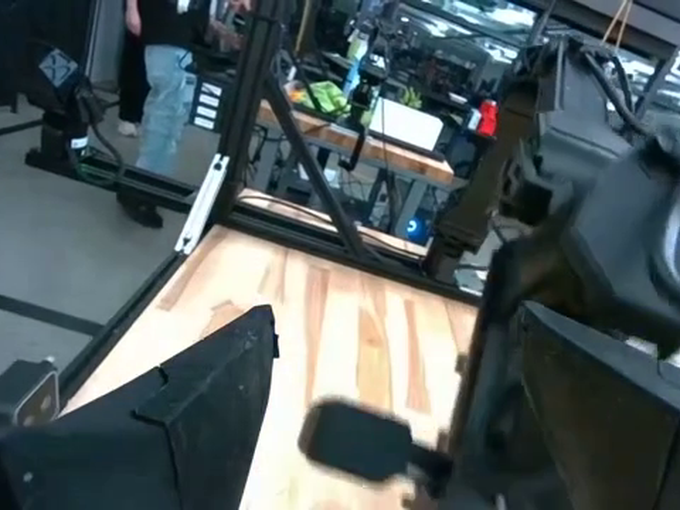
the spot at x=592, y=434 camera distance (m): 0.076
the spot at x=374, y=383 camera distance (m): 0.497
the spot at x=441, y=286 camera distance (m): 0.731
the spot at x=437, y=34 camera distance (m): 3.870
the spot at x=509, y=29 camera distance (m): 3.907
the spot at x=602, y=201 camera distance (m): 0.153
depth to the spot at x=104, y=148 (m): 0.747
